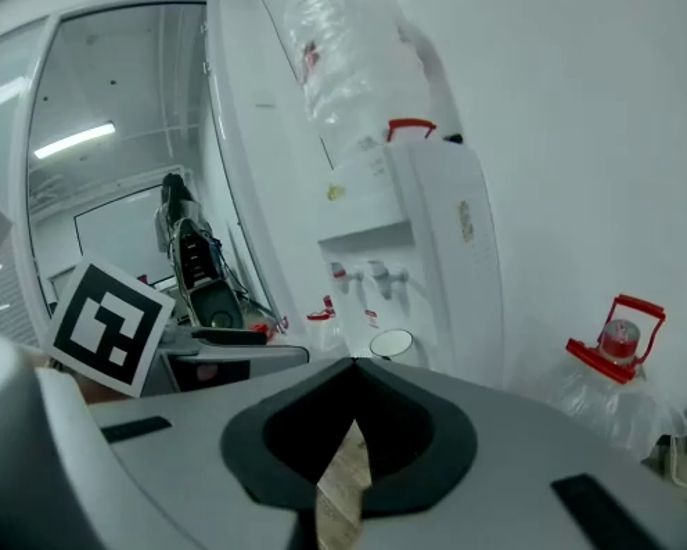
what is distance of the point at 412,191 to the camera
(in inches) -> 9.0
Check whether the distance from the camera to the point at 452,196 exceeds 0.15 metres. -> Yes.
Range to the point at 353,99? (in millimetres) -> 261
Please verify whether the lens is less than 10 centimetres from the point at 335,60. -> No.
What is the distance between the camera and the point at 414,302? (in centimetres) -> 33.7
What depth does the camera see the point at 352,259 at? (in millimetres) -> 403
